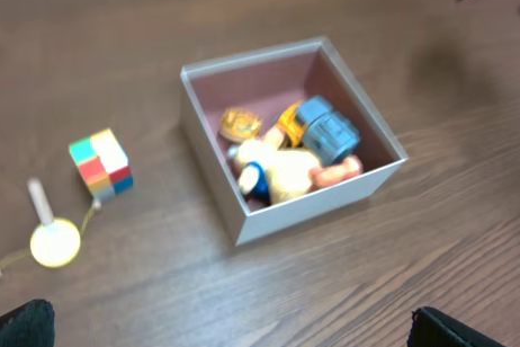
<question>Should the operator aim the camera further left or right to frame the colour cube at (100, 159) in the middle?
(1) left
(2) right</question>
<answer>1</answer>
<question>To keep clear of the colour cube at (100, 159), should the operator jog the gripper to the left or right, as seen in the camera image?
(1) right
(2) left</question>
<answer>1</answer>
